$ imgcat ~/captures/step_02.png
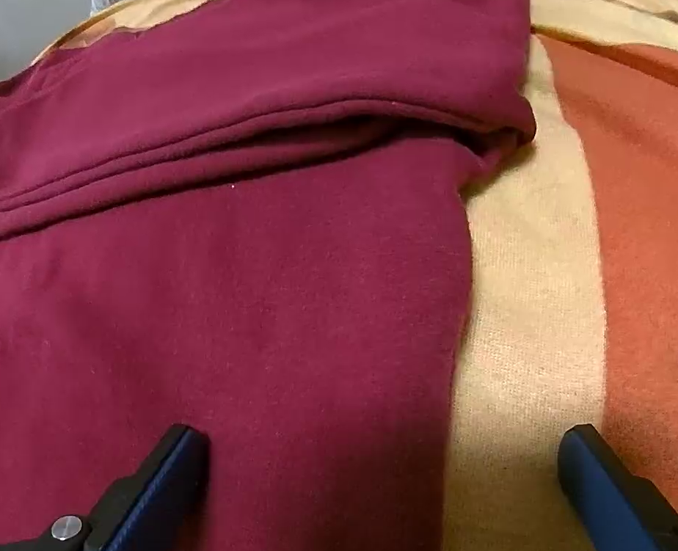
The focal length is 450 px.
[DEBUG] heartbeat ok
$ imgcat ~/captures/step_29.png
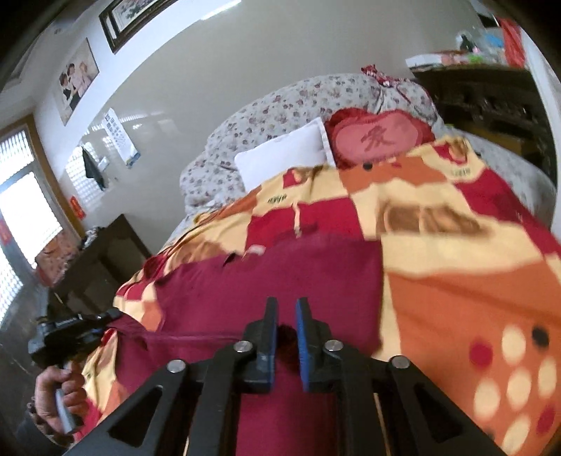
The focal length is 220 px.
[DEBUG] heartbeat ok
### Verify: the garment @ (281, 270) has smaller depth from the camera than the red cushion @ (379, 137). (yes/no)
yes

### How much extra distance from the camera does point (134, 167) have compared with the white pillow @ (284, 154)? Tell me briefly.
18.4 inches behind.

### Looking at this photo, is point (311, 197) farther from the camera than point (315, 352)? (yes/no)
yes

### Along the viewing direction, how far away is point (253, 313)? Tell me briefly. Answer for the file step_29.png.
10.6 inches or so.

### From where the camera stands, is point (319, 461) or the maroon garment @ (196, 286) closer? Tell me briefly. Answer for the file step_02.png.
Point (319, 461).

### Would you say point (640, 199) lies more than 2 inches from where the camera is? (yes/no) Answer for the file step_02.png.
yes

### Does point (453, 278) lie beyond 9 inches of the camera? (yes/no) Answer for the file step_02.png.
no

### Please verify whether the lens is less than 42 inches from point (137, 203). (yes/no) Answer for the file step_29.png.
no

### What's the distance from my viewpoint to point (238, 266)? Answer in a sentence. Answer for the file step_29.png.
It's about 13.6 inches away.

